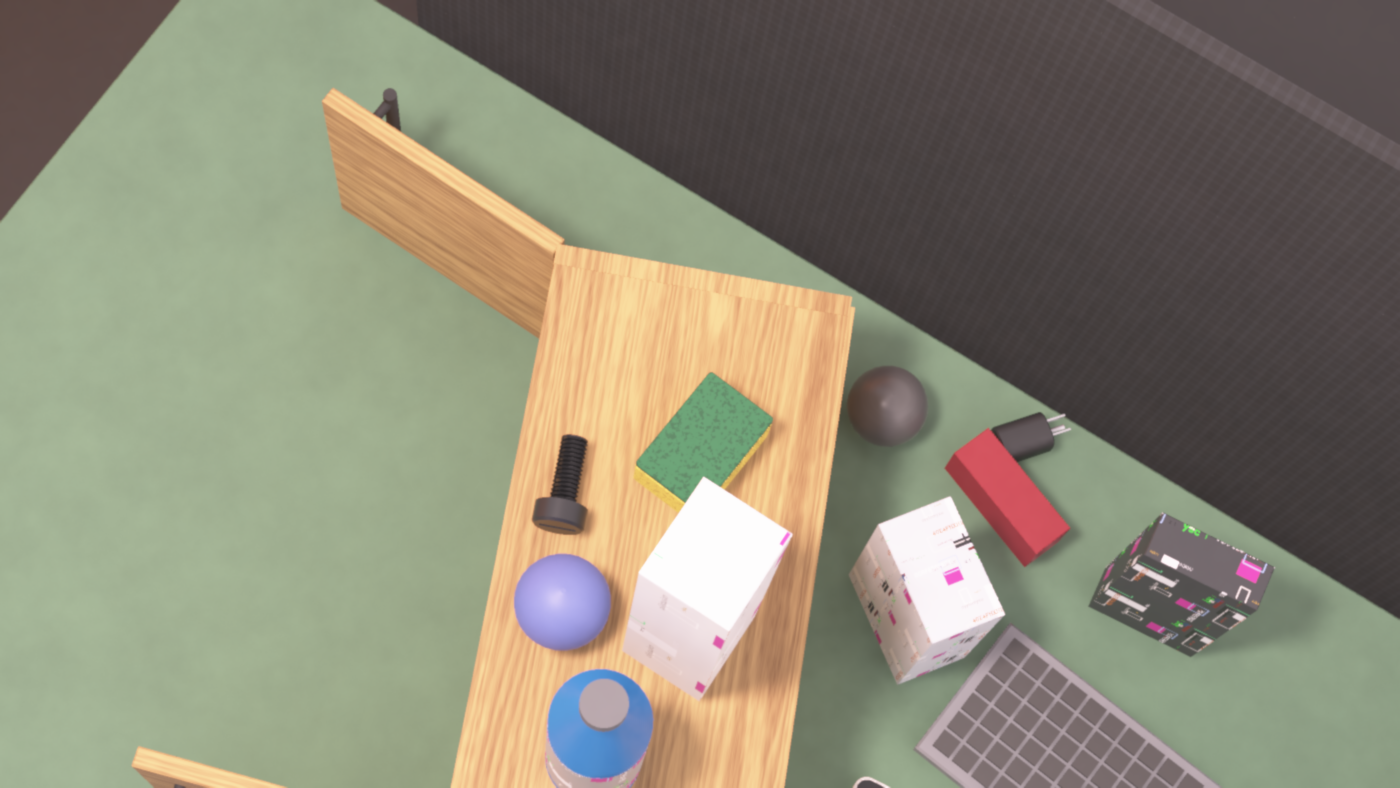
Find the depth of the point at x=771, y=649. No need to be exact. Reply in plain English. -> Roughly 1.6 m from the viewpoint.
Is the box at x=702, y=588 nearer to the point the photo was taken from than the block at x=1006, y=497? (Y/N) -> Y.
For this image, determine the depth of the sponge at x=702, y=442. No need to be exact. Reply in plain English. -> Its depth is about 1.6 m.
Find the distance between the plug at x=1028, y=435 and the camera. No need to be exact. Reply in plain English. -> Somewhere near 1.8 m.
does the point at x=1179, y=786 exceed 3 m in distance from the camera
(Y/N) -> N.
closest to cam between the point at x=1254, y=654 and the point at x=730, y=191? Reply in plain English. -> Should be the point at x=1254, y=654.
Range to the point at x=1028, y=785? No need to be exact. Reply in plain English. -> 1.7 m from the camera.
